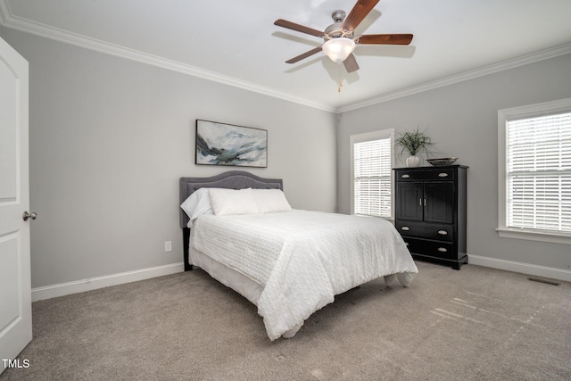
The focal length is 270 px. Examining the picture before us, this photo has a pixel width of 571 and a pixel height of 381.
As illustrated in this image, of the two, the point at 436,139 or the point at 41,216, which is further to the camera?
the point at 436,139

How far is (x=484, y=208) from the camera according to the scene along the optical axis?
363 cm

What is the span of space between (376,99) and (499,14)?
2.32m

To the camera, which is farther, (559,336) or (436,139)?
(436,139)

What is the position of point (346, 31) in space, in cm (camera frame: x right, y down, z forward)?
(46, -121, 207)

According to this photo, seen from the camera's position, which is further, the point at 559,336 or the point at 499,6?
the point at 499,6

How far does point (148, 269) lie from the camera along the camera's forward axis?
10.5 feet

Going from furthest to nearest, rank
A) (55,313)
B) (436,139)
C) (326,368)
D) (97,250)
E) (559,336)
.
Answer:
1. (436,139)
2. (97,250)
3. (55,313)
4. (559,336)
5. (326,368)

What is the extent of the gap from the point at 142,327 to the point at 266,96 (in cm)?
349

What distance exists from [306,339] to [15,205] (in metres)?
2.10

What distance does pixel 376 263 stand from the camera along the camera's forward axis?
2.48m

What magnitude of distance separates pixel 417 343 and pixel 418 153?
3.14 meters

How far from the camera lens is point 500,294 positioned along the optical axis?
105 inches

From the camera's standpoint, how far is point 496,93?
3529 millimetres

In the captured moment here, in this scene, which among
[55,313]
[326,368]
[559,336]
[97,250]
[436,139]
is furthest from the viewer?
[436,139]

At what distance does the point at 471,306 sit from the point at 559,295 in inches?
40.1

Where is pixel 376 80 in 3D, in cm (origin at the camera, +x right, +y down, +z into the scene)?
(133, -161, 399)

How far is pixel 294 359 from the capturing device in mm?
1691

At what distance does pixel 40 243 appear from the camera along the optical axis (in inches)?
103

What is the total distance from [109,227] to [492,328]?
364cm

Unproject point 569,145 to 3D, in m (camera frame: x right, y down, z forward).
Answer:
(3.18, -0.50, 3.05)

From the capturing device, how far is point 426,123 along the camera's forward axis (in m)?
4.20

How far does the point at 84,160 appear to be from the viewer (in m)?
2.83
